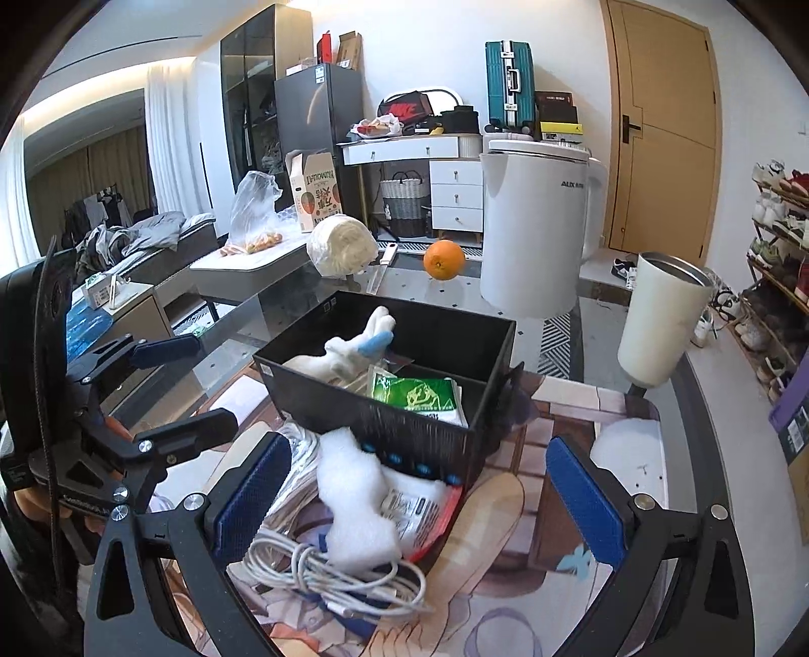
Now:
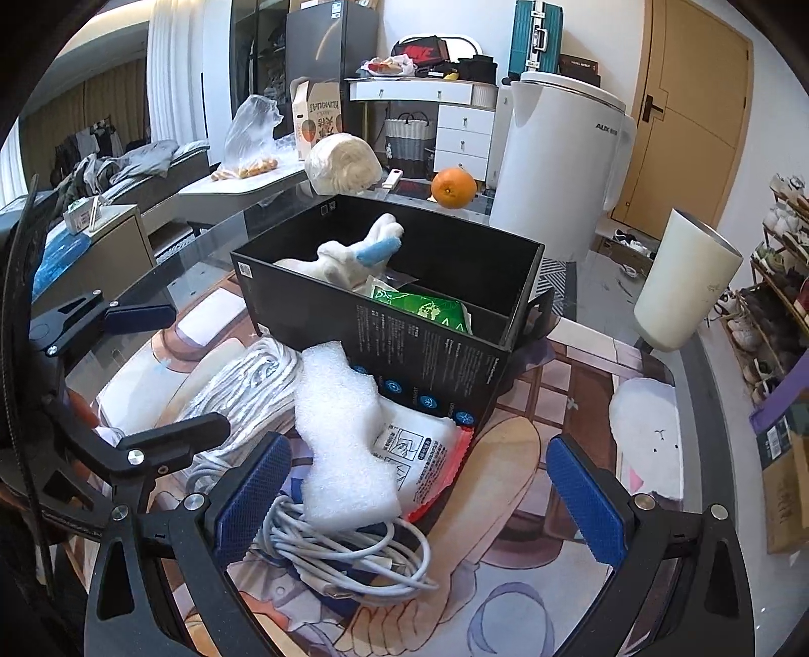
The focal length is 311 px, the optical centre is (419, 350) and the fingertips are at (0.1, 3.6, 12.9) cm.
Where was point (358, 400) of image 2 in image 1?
[365, 474]
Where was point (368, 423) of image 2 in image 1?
[373, 491]
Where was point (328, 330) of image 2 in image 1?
[338, 417]
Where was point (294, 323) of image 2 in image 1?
[311, 412]
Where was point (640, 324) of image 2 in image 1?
[623, 368]
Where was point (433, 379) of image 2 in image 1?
[423, 452]
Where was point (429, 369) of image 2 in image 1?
[418, 445]
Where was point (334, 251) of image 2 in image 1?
[339, 347]
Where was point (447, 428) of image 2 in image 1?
[439, 489]
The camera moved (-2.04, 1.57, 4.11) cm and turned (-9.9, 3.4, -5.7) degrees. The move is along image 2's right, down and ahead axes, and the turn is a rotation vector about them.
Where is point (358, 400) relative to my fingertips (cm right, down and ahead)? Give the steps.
Same point in image 1: (365, 474)
Lens distortion: too large to triangulate
Estimated depth ≈ 13.2 cm
Right of the camera = (x - centre x) · depth / focal length = (358 - 419) · 13.2 / 311 = -2.6 cm
Down from the camera = (y - centre y) · depth / focal length = (400 - 350) · 13.2 / 311 = 2.1 cm
Offset = (right, down, depth) - fingertips = (-2.6, 2.1, 13.2) - (0.1, 3.6, 12.9) = (-2.7, -1.5, 0.3) cm
Between the fingers? maybe
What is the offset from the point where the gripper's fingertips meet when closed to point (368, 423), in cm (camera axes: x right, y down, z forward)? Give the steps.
Same point in image 1: (373, 491)
Lens distortion: too large to triangulate
Estimated depth ≈ 12.8 cm
Right of the camera = (x - centre x) · depth / focal length = (368 - 419) · 12.8 / 311 = -2.1 cm
Down from the camera = (y - centre y) · depth / focal length = (423 - 350) · 12.8 / 311 = 3.0 cm
Offset = (right, down, depth) - fingertips = (-2.1, 3.0, 12.8) - (0.1, 3.6, 12.9) = (-2.2, -0.6, -0.1) cm
Between the fingers? maybe
